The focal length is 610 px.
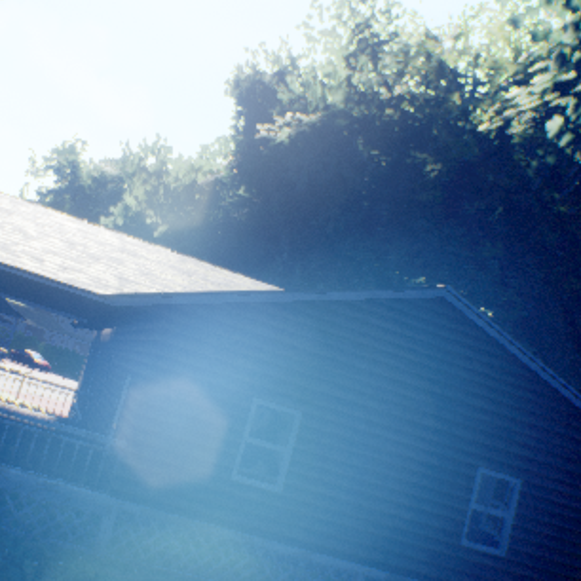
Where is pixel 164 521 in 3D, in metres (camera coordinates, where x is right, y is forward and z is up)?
(-2.40, 10.93, -4.28)

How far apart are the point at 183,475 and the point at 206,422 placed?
106cm

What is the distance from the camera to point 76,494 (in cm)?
1020

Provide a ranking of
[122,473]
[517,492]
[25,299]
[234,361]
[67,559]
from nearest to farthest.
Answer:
1. [67,559]
2. [122,473]
3. [234,361]
4. [517,492]
5. [25,299]

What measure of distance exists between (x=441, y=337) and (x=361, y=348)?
1.80 meters

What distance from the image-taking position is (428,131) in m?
26.9

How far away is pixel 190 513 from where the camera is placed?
11.1 meters

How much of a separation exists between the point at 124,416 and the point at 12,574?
13.4ft

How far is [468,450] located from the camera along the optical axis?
526 inches

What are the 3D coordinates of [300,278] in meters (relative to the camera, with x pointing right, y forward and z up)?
(0.18, 28.62, 0.52)

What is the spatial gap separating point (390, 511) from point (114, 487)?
18.0ft

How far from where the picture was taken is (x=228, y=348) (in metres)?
11.6

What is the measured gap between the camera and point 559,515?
14043 millimetres

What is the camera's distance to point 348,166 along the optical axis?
25417mm

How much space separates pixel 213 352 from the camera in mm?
11470

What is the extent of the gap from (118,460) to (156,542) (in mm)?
3033

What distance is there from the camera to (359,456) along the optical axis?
40.8ft

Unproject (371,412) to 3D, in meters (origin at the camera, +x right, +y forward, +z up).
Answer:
(1.45, 12.61, -2.45)

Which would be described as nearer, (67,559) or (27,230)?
(67,559)

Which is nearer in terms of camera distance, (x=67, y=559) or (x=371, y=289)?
(x=67, y=559)

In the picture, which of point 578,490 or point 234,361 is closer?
point 234,361

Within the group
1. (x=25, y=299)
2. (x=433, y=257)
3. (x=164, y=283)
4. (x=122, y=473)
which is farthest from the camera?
(x=433, y=257)

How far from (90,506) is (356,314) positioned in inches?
249
